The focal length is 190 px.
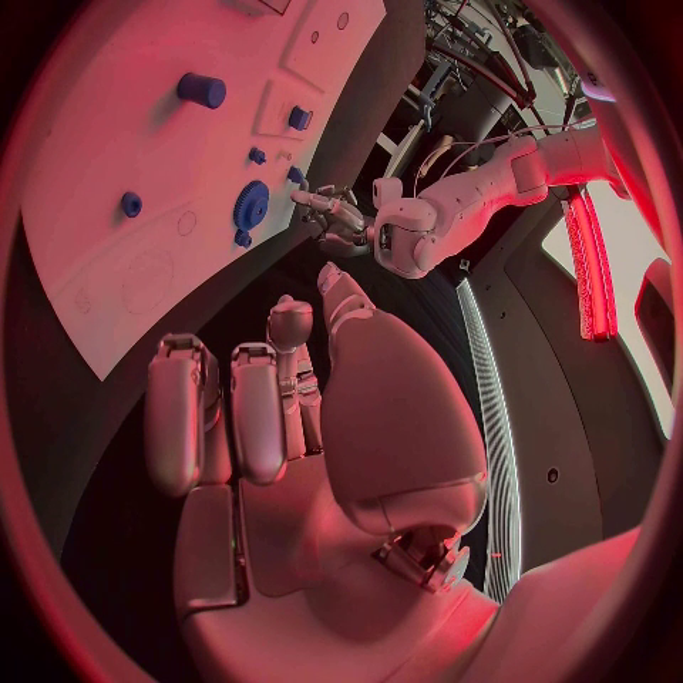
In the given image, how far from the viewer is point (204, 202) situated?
15.4 cm

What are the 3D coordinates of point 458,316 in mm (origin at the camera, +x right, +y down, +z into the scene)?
(1557, -258, 2135)

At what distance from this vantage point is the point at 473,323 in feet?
6.82

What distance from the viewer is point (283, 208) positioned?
1.071 ft

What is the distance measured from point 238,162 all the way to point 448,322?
6.884 ft

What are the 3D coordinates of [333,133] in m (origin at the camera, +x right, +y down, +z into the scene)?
(-0.004, -0.326, 0.290)

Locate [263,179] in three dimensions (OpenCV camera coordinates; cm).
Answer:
(-10.0, -18.1, 22.1)

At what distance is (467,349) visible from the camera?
1.85 m

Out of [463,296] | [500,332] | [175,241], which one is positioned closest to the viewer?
[175,241]

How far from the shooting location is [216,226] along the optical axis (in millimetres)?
195

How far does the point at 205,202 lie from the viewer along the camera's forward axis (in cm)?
15.6

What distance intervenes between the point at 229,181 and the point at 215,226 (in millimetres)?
49

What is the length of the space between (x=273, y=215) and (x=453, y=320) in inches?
85.13

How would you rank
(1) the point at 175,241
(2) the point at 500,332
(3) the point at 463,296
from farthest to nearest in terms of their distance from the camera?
(3) the point at 463,296
(2) the point at 500,332
(1) the point at 175,241

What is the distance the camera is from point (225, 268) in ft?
0.93

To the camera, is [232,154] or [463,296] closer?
[232,154]

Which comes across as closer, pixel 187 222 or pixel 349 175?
pixel 187 222

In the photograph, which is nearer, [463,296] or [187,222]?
[187,222]

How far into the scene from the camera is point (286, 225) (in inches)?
15.20

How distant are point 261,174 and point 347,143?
0.30 m

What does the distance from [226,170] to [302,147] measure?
0.487 feet

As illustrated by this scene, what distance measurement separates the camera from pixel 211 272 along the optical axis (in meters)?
0.24

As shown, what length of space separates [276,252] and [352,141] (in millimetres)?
304
